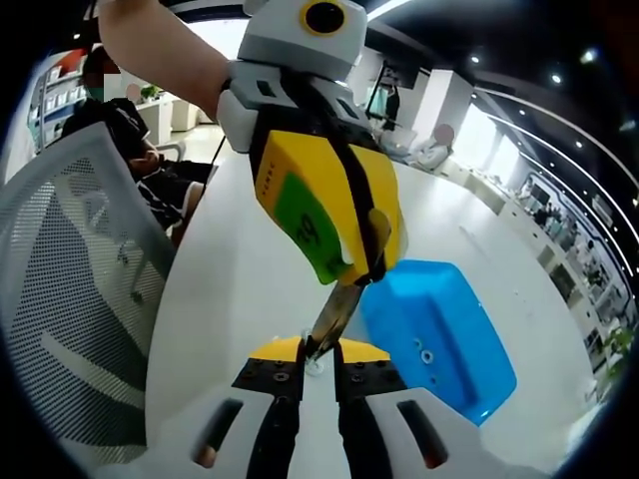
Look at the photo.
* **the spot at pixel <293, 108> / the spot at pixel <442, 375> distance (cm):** 23.2
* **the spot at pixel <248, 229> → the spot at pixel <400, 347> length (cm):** 20.9
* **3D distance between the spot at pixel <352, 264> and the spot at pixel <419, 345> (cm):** 17.3
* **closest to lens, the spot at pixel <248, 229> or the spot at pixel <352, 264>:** spot at pixel <352, 264>
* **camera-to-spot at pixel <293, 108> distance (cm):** 6.8
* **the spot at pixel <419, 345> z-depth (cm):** 17.0
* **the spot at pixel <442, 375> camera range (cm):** 14.8
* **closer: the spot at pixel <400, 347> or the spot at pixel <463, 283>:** spot at pixel <400, 347>
